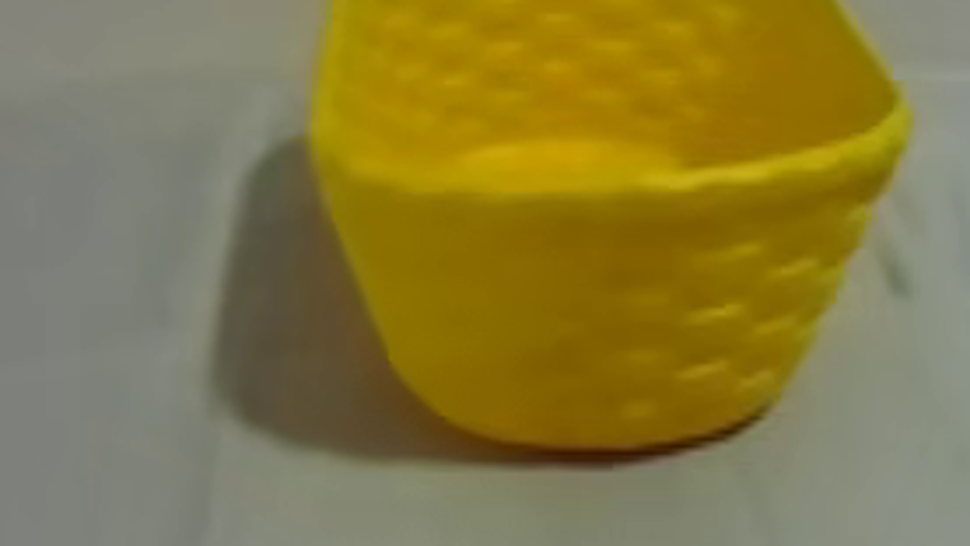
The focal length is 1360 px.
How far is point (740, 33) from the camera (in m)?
0.567
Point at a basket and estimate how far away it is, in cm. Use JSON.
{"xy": [607, 120], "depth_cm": 60.8}
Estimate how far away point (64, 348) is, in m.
0.499
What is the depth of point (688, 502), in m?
0.446
